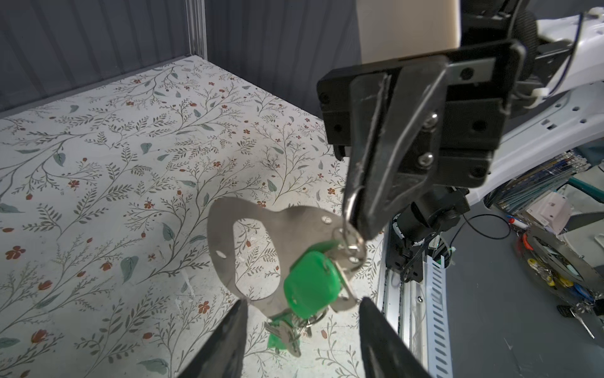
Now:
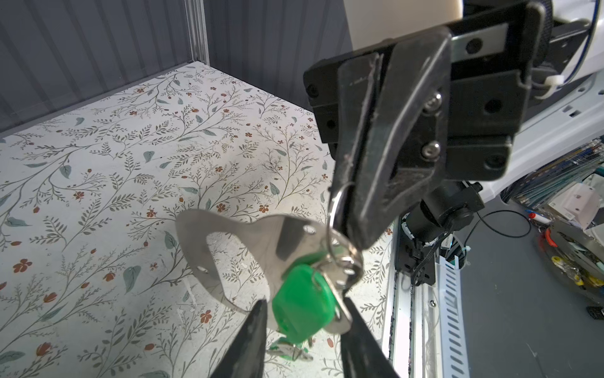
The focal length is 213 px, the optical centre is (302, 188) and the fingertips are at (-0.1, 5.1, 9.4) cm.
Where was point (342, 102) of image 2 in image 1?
[354, 115]
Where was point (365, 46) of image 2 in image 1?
[373, 62]
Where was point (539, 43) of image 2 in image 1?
[520, 73]
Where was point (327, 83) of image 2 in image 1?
[338, 93]
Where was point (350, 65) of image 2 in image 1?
[361, 82]
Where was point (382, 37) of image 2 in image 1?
[388, 57]
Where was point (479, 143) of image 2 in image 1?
[465, 156]
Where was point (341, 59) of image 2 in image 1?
[352, 73]
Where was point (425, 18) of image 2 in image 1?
[427, 42]
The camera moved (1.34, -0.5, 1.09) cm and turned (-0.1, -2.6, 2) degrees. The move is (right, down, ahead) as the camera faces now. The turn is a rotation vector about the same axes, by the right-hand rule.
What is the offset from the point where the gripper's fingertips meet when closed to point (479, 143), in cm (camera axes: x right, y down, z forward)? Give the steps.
In image 1: (465, 156)
Lens distortion: small
Corrected for the turn = (465, 156) rotated by (0.1, 2.6, -2) degrees = (480, 148)
Shift in y = 148 - 143 = 5 px, too small to triangulate
Estimated depth ≈ 10.3 cm
Right of the camera = (x - centre x) * depth / focal length = (479 - 302) * 10.3 / 213 = 8.6 cm
Down from the camera = (y - centre y) * depth / focal length = (143 - 188) * 10.3 / 213 = -2.2 cm
Offset = (right, down, depth) - fingertips = (8.6, -2.2, 10.3) - (-0.1, 5.1, 9.4) = (8.7, -7.3, 0.9) cm
Between the fingers? no
